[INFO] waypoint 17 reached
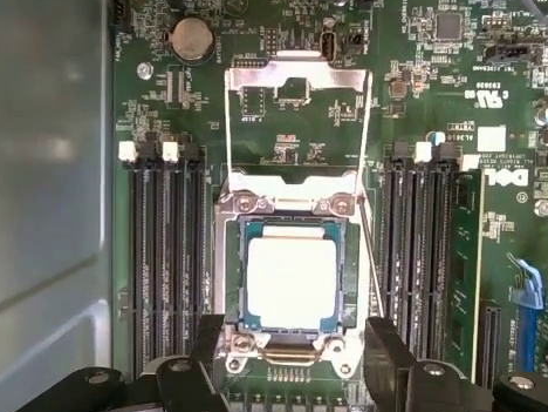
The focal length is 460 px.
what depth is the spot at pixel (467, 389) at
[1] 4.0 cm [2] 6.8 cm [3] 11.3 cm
[3] 11.3 cm
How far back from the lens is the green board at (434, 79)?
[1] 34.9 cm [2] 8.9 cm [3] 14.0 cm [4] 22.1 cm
[4] 22.1 cm
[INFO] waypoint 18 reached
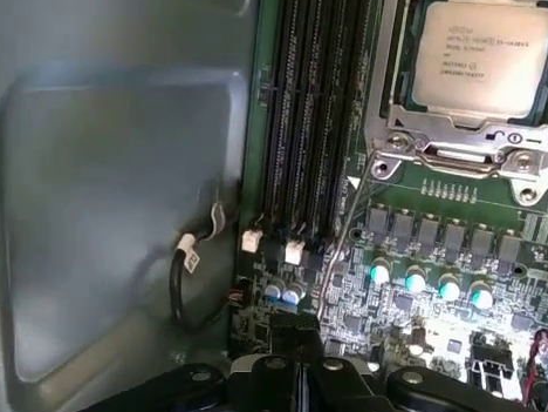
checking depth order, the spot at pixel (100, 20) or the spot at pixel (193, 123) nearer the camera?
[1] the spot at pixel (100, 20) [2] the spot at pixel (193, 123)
[1] the spot at pixel (100, 20)
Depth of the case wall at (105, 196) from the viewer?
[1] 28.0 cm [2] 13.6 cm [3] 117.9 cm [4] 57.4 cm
[2] 13.6 cm
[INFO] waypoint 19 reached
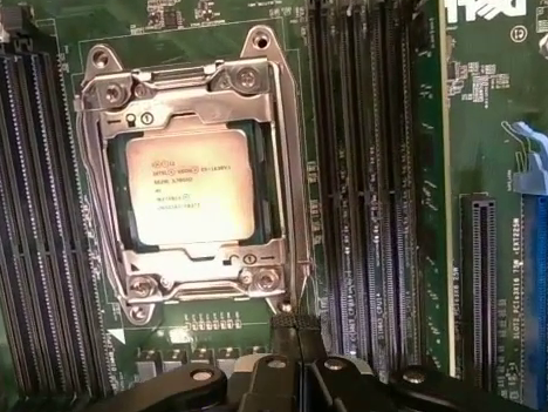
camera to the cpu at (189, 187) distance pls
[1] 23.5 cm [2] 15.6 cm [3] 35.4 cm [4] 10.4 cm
[2] 15.6 cm
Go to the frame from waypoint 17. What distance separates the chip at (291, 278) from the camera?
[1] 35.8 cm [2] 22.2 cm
[2] 22.2 cm
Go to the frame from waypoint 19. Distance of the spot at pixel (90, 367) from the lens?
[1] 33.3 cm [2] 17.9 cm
[2] 17.9 cm
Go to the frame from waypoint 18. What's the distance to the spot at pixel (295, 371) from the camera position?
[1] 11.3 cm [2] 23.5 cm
[1] 11.3 cm
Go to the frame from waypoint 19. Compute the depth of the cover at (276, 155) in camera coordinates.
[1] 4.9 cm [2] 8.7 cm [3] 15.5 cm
[3] 15.5 cm
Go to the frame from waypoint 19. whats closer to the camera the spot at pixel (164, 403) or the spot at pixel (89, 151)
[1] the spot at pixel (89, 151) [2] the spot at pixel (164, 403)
[2] the spot at pixel (164, 403)
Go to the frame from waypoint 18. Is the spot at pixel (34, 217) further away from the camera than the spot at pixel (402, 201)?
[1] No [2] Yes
[1] No
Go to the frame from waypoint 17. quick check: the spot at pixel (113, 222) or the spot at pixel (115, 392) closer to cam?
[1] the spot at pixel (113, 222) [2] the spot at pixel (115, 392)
[2] the spot at pixel (115, 392)
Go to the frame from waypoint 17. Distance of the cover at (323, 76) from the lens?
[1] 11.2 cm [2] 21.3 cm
[2] 21.3 cm
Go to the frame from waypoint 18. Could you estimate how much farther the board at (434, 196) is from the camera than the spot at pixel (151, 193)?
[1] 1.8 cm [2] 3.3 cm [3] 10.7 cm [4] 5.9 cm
[2] 3.3 cm
